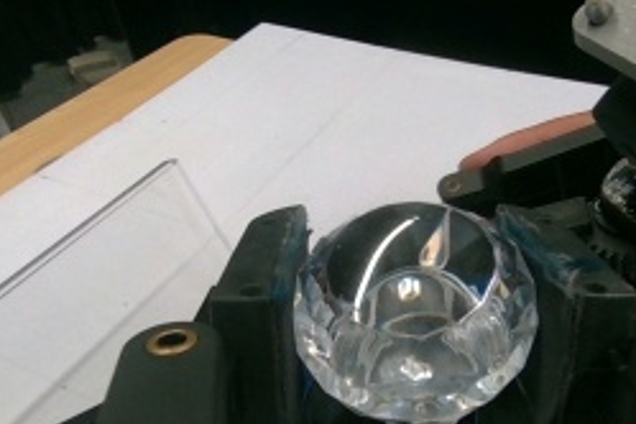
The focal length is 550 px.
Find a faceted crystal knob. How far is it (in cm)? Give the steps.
Pixel: (415, 318)
Opposite edges: (350, 222), (481, 405)
Size in the image = √((481 - 350)² + (405 - 222)²) = 225 px
Physical size ≈ 4.0 cm
Depth = focal length × physical size / size in the image = 550 × 4.0 / 225 = 9.8 cm
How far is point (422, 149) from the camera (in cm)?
38.9
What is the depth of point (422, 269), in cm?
9.7
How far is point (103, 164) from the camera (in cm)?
37.8
